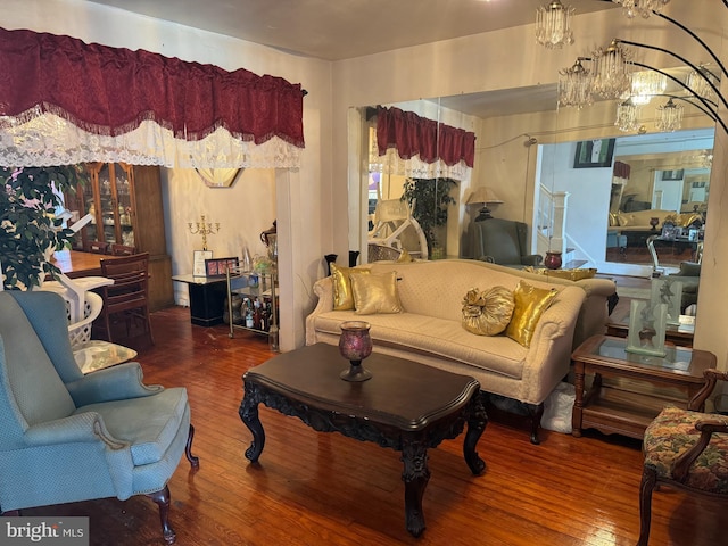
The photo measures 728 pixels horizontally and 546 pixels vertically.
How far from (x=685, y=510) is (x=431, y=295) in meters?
2.11

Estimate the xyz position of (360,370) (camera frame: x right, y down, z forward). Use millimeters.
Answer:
(-21, 510, 2551)

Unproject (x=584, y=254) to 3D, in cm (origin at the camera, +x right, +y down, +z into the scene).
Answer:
(158, -13, 349)

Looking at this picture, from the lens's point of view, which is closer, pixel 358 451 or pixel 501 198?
pixel 358 451

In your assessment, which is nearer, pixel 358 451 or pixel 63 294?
pixel 358 451

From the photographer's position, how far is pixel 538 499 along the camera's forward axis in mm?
2381

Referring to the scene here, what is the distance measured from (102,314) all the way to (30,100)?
2.39 m

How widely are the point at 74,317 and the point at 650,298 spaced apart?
415 centimetres

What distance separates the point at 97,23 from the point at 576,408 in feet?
12.3

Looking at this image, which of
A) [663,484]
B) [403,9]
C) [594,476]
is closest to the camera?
[663,484]

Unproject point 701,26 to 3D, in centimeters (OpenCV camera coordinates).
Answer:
(196, -143, 282)

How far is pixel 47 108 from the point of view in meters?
2.66

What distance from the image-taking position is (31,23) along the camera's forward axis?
267cm

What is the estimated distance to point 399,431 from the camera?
210 centimetres

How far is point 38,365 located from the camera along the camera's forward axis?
221cm

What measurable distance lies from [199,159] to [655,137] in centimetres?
309

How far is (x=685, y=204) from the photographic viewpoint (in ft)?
9.98

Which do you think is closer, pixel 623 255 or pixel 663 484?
pixel 663 484

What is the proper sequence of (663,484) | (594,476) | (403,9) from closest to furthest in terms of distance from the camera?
(663,484), (594,476), (403,9)

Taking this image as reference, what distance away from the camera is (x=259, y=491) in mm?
2439

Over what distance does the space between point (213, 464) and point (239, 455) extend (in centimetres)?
15

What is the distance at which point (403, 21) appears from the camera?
333cm

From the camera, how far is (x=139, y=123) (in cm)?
308
